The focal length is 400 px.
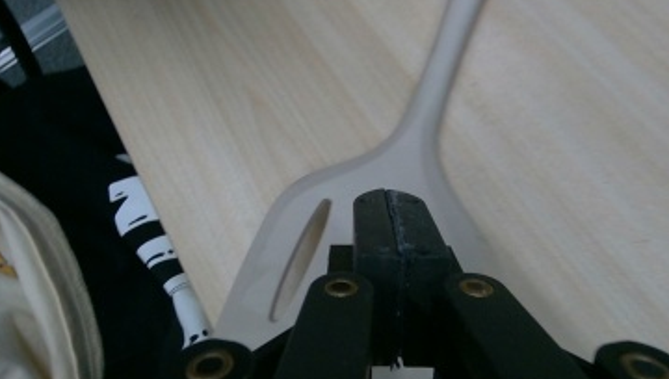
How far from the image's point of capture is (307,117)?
0.188 metres

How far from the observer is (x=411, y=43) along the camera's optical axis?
0.612ft

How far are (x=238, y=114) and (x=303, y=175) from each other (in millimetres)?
47

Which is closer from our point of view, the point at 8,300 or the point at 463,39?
the point at 463,39

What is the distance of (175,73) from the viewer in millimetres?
212

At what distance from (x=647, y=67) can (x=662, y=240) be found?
7.1cm

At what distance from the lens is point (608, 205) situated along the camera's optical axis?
0.495 ft

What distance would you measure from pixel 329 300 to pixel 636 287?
13.4 cm

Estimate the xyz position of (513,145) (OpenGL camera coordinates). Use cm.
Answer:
(7.4, 1.8, -16.4)

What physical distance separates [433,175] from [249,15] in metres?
0.127

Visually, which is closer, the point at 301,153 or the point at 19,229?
the point at 301,153

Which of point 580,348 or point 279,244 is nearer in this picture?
point 580,348

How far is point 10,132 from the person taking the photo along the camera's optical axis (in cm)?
25.0

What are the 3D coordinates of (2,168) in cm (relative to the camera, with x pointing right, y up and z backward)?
(-19.7, 1.3, -24.6)

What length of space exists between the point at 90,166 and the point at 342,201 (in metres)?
0.152

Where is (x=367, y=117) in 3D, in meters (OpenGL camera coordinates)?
(0.015, 0.032, -0.182)

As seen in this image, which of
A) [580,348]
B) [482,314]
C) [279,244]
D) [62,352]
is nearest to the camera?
[482,314]

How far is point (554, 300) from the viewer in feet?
0.480

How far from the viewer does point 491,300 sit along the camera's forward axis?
68 mm

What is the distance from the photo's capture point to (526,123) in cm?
16.6

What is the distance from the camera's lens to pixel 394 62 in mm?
186

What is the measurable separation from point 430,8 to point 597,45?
74 mm

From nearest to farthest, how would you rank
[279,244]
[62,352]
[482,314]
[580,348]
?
[482,314]
[580,348]
[279,244]
[62,352]
